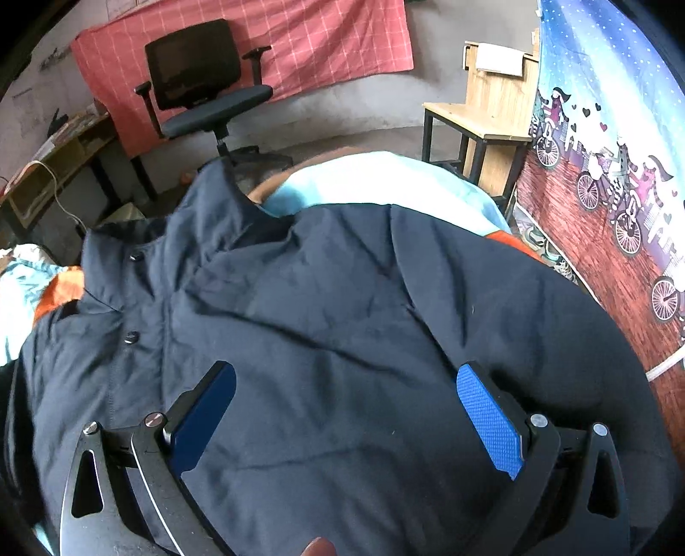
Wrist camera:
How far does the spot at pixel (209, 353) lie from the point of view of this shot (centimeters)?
That's 15.6 cm.

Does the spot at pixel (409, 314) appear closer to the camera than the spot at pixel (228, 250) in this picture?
yep

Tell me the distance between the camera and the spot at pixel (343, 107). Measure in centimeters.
The camera is 142.1 cm from the spot at pixel (343, 107).

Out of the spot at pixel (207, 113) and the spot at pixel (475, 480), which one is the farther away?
The farther one is the spot at pixel (207, 113).

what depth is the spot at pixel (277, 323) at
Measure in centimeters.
16.1 cm.

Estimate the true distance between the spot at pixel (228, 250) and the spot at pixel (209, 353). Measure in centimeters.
That's roughly 8.6 cm.

